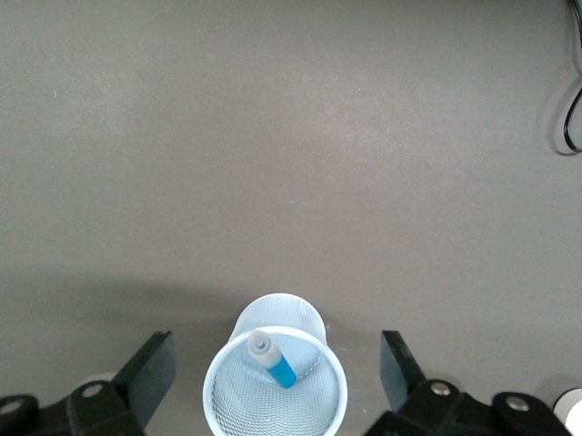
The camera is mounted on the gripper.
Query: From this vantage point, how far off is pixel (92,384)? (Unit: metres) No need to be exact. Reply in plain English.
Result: The range from the camera to pixel (92,384) is 0.11 m.
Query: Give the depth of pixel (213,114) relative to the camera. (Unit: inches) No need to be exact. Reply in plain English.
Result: The distance between the lens and pixel (213,114) is 12 in.
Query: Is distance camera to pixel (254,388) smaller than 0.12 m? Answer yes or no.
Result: no
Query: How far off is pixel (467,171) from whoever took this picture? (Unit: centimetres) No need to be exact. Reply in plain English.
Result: From where the picture was taken, pixel (467,171) is about 32 cm away.
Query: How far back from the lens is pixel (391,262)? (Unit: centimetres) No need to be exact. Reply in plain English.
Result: Looking through the camera, pixel (391,262) is about 32 cm away.
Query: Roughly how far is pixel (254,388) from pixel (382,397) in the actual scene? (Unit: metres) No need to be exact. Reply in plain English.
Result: The actual distance between pixel (254,388) and pixel (382,397) is close to 0.12 m.
